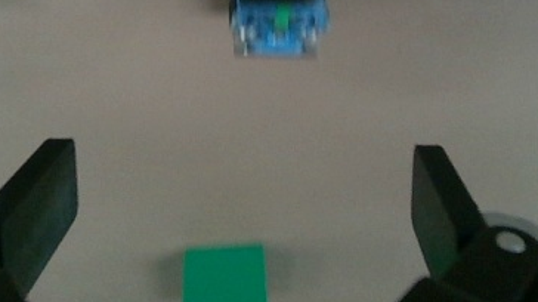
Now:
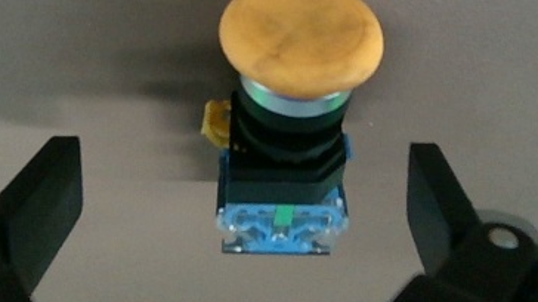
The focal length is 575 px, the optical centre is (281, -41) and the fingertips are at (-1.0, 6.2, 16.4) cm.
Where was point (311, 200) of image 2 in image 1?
out of view
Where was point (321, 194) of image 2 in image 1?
out of view
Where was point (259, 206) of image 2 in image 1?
[263, 7]
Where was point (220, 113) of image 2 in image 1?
out of view
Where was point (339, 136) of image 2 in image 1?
out of view
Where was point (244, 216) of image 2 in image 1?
[252, 19]
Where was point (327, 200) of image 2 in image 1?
[314, 0]
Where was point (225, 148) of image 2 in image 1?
out of view
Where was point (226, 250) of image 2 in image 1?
[237, 56]
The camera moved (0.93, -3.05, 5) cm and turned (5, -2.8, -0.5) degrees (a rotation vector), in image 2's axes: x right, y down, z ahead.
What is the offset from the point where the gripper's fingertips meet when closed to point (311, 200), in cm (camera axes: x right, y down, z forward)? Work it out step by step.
In image 1: out of view, so can't triangulate
Estimated depth ≈ 14.8 cm
Right of the camera = (x − centre x) × depth ÷ focal length = (311 − 281) × 14.8 ÷ 575 = 0.8 cm
Down from the camera = (y − centre y) × depth ÷ focal length = (200 − (-41)) × 14.8 ÷ 575 = 6.2 cm
Offset = (right, down, depth) − fingertips = (0.8, 6.2, 14.8) − (-1.0, 6.2, 16.4) = (1.8, 0.0, -1.6) cm
If I closed now, would that point be between the fingertips? yes
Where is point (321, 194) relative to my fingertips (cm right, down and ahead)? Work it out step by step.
In image 1: out of view, so can't triangulate
Estimated depth ≈ 14.9 cm
Right of the camera = (x − centre x) × depth ÷ focal length = (321 − 281) × 14.9 ÷ 575 = 1.0 cm
Down from the camera = (y − centre y) × depth ÷ focal length = (194 − (-41)) × 14.9 ÷ 575 = 6.1 cm
Offset = (right, down, depth) − fingertips = (1.0, 6.1, 14.9) − (-1.0, 6.2, 16.4) = (2.0, -0.1, -1.5) cm
If I closed now, would that point be between the fingertips? maybe
